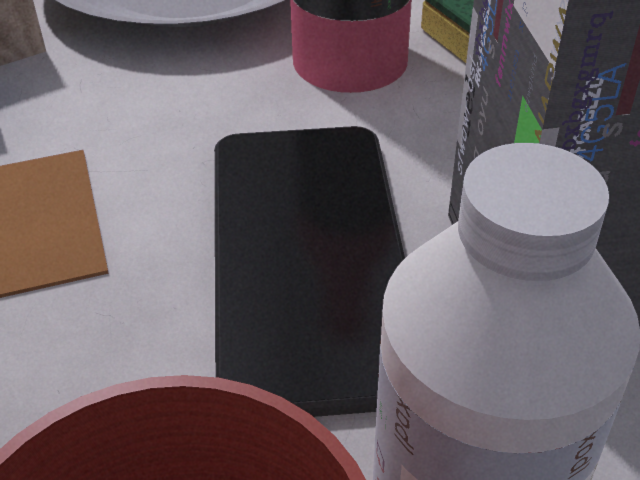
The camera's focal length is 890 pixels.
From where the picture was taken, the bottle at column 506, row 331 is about 19 cm away.
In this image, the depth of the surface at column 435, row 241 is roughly 21 cm.
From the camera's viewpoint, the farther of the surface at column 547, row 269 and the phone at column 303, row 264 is the phone at column 303, row 264.
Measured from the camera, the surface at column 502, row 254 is 18 cm away.
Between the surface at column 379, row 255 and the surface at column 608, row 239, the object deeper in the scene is the surface at column 379, row 255.
